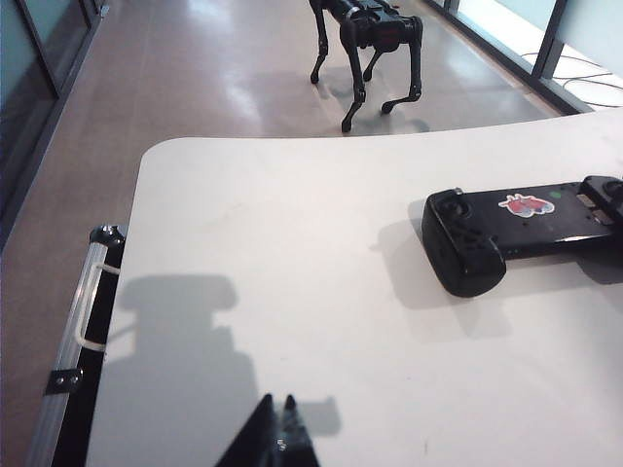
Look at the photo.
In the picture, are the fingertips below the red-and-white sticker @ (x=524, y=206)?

yes

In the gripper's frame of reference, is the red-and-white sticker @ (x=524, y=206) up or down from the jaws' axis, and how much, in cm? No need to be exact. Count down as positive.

10

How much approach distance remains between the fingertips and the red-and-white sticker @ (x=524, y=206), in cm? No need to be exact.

32

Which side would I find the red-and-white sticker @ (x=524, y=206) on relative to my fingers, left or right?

right

